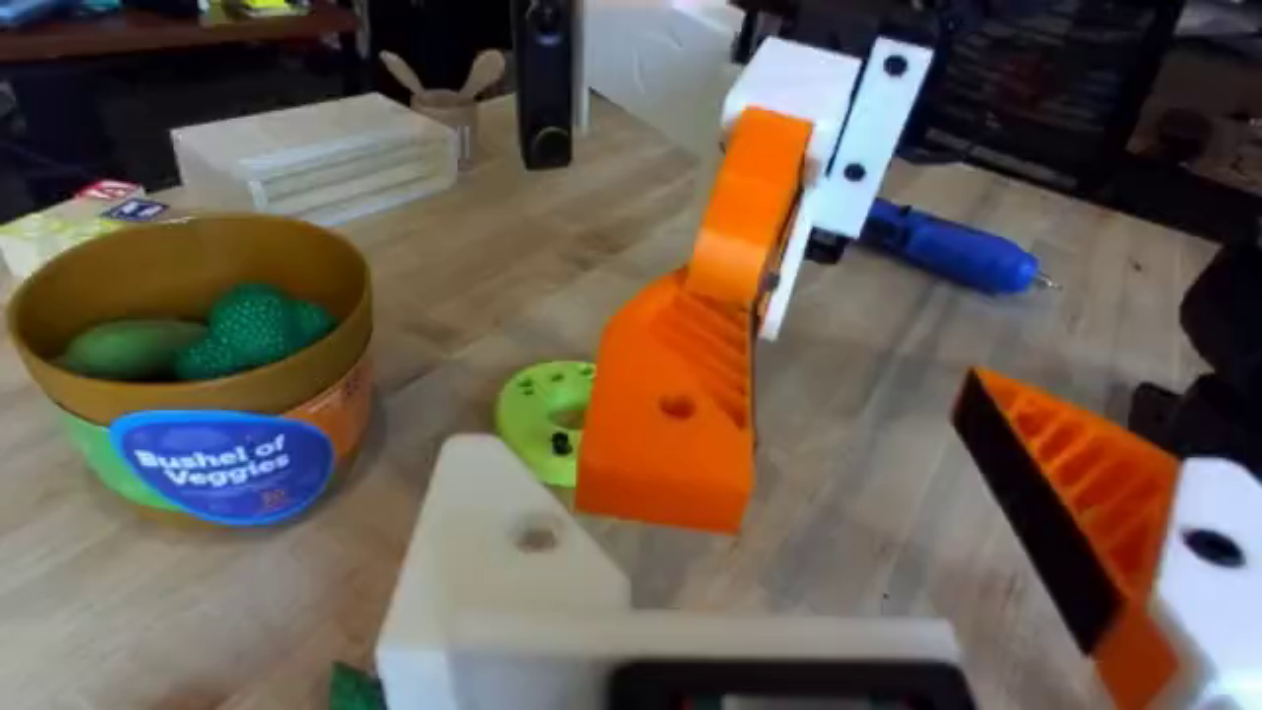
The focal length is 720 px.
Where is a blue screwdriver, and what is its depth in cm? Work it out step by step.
Location: (953, 249)
Endpoints: (954, 279), (972, 228)
Apparent size = √((972 - 954)² + (279 - 228)²) = 54 px
Physical size ≈ 4.4 cm
Distance from the camera = focal length × physical size / apparent size = 720 × 4.4 / 54 = 58.7 cm
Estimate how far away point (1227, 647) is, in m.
0.09
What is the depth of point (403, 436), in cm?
39.9
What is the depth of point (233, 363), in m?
0.29
